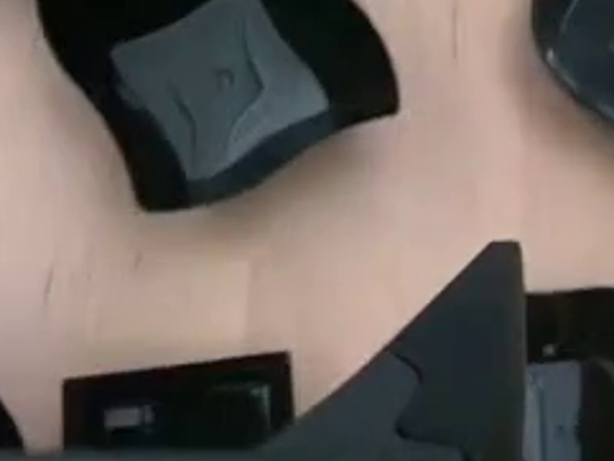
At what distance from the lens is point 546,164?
0.31m

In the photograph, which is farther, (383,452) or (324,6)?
(324,6)

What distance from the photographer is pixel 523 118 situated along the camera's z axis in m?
0.31

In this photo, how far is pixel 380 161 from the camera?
0.980 feet

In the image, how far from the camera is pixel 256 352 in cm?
28.0

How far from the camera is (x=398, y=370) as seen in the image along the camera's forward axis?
7.1cm

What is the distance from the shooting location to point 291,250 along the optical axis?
28.8 centimetres

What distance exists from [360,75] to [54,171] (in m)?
0.10

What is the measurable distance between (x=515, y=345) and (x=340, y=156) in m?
0.22

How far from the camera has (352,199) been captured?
294 mm

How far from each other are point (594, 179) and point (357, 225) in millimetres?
95

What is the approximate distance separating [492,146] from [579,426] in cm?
10.6

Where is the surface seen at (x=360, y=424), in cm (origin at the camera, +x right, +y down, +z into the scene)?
(0.4, 1.4, 6.3)

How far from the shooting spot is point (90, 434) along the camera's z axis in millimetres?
265

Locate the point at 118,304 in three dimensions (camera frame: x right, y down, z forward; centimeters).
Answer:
(-5.6, 2.2, 27.9)

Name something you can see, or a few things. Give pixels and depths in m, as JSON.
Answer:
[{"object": "plate", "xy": [574, 431], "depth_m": 0.261}]
